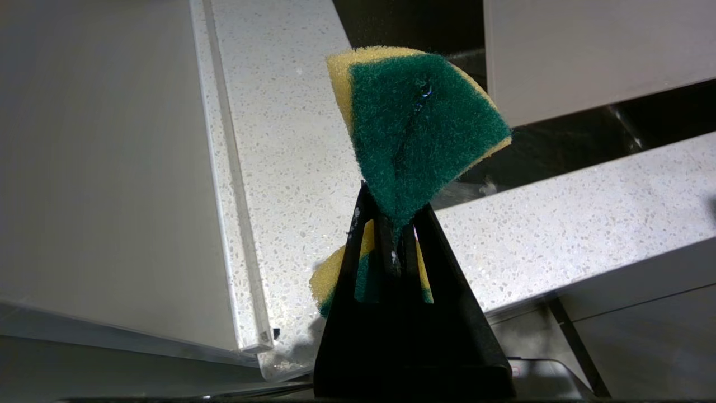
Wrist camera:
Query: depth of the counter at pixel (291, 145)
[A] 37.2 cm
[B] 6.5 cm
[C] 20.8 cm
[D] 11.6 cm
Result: A
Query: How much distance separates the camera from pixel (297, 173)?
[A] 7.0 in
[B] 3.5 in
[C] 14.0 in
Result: C
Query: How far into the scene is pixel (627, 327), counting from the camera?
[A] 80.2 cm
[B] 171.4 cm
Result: A
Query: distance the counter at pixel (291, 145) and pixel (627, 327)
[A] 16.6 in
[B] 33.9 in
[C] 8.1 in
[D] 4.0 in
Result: B
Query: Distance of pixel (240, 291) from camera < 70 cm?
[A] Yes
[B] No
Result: A
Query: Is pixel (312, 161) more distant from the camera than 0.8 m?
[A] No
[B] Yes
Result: A
